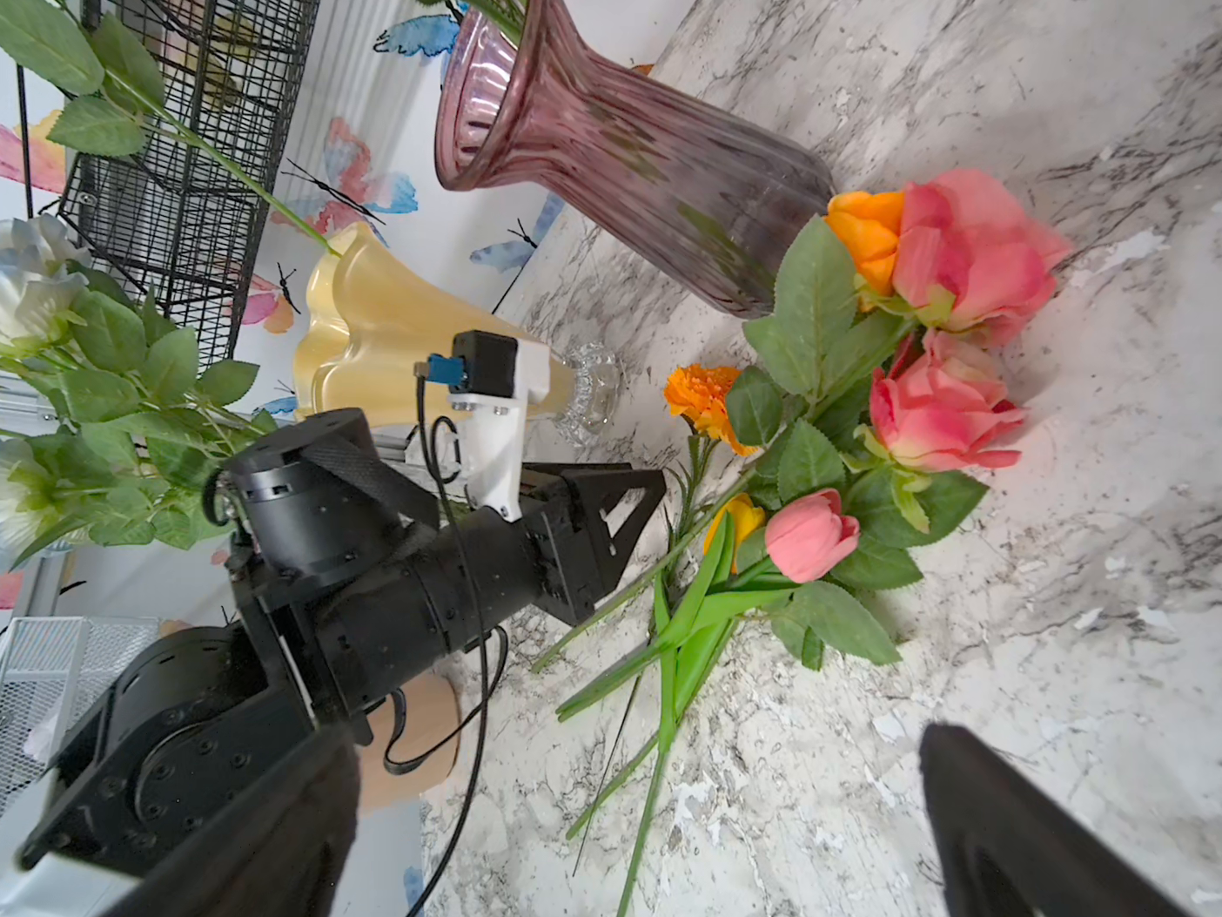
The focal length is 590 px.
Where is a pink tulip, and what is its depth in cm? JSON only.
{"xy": [809, 533], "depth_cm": 28.0}
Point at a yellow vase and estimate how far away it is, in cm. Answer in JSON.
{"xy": [379, 319], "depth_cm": 36.5}
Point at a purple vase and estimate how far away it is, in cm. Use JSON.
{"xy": [681, 178], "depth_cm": 29.8}
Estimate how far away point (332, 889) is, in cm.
9.3
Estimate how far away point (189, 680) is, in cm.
21.8
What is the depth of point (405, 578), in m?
0.261
